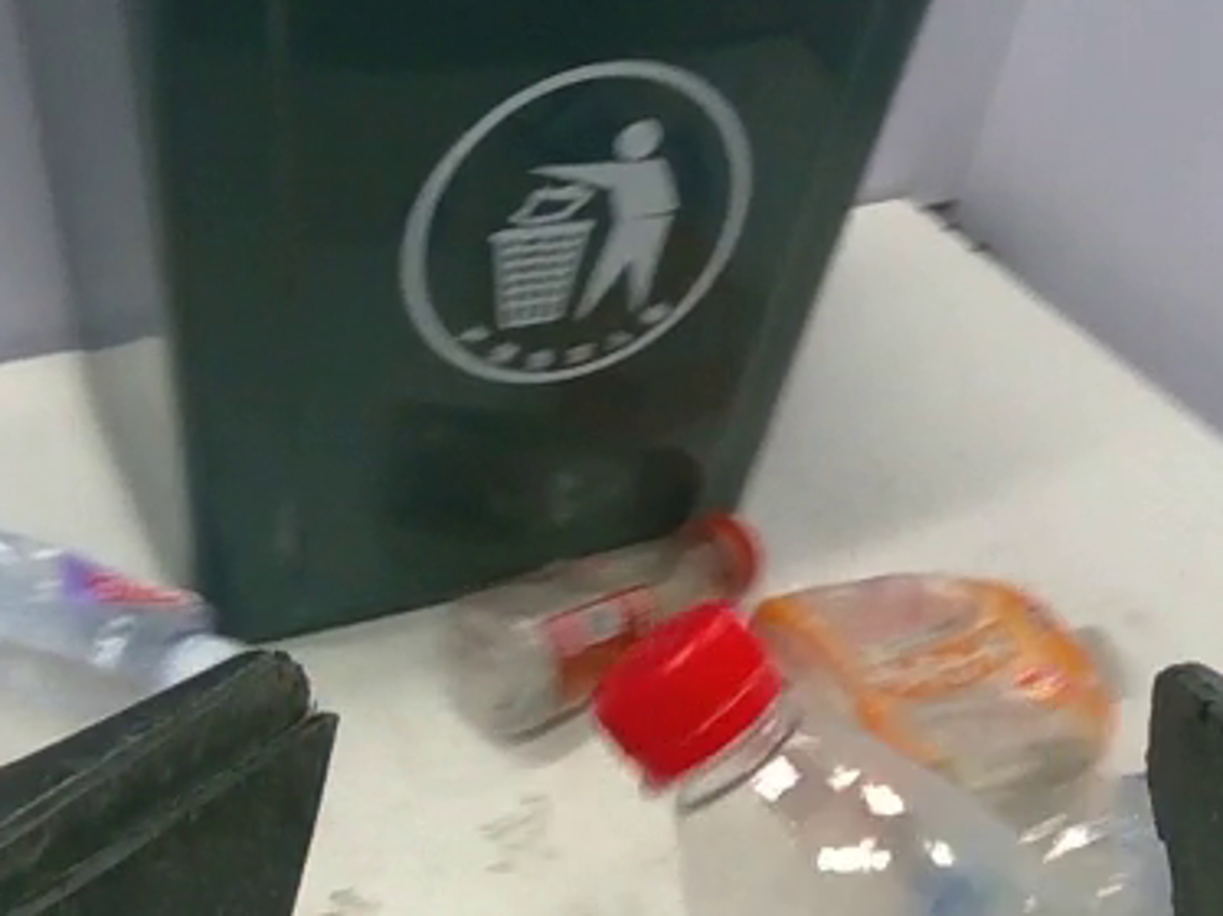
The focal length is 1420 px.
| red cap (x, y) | (688, 691) |
